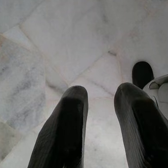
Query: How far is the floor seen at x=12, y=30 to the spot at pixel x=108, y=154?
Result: The distance from the floor seen at x=12, y=30 to the spot at pixel x=108, y=154 is 60.9 cm.
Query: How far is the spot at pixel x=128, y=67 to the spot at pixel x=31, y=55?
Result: The distance from the spot at pixel x=128, y=67 to the spot at pixel x=31, y=55 is 37.4 cm.
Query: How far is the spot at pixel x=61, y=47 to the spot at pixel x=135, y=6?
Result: The distance from the spot at pixel x=61, y=47 to the spot at pixel x=135, y=6 is 30.0 cm.
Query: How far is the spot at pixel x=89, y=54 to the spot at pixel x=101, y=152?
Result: The distance from the spot at pixel x=89, y=54 to the spot at pixel x=101, y=152 is 36.8 cm.
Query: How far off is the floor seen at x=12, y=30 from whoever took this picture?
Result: Seen from the camera, the floor seen at x=12, y=30 lies at a depth of 72.9 cm.
